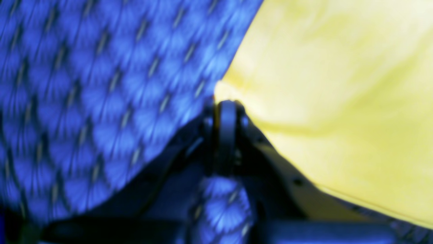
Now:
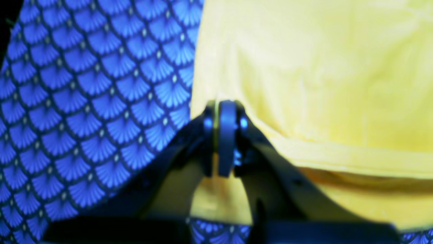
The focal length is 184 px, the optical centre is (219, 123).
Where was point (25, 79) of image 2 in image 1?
out of view
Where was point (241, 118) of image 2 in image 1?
on the gripper
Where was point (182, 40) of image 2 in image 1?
out of view
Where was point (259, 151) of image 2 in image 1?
on the gripper
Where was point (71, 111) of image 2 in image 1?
out of view
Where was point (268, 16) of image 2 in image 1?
out of view
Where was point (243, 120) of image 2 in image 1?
on the gripper
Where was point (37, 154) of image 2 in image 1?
out of view
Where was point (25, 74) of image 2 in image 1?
out of view
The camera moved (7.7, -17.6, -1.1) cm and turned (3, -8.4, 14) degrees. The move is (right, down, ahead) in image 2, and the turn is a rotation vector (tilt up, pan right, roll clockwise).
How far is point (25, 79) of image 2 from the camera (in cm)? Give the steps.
In image 1: out of view, so can't triangulate
Depth by eye ≈ 17.6 cm
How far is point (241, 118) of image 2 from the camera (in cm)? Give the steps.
In image 1: it moves with the camera, so can't triangulate
Depth by eye ≈ 9.8 cm
